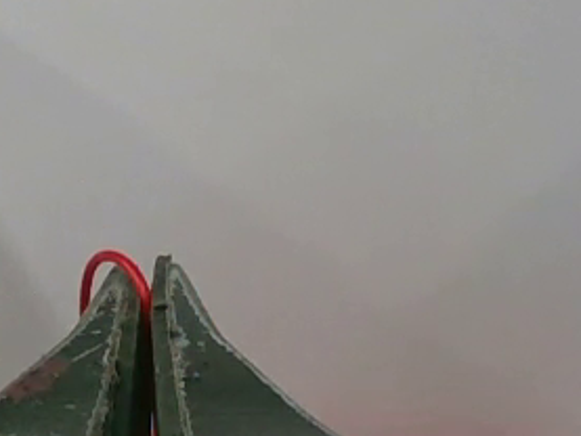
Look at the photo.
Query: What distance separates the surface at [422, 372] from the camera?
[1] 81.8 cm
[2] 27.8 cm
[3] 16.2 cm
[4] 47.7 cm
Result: 1
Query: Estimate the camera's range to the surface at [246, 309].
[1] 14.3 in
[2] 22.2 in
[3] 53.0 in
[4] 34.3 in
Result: 4
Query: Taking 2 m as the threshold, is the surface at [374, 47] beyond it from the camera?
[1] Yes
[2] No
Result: 2
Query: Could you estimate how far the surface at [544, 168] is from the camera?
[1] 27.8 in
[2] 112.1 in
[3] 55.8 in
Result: 1
